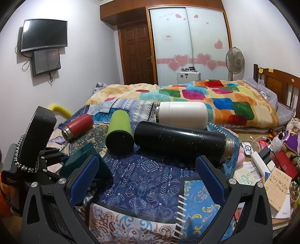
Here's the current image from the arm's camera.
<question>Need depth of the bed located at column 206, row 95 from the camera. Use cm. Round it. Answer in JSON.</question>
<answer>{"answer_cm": 72}</answer>
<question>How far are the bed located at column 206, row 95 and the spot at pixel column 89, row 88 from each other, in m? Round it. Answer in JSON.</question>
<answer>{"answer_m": 1.75}</answer>
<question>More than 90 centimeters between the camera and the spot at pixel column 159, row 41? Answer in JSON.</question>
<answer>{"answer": true}</answer>
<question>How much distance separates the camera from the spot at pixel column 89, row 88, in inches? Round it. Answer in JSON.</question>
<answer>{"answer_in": 68}</answer>
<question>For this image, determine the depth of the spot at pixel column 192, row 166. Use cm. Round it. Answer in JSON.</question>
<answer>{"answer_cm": 21}</answer>
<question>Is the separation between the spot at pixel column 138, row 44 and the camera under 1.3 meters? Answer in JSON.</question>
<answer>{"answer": false}</answer>
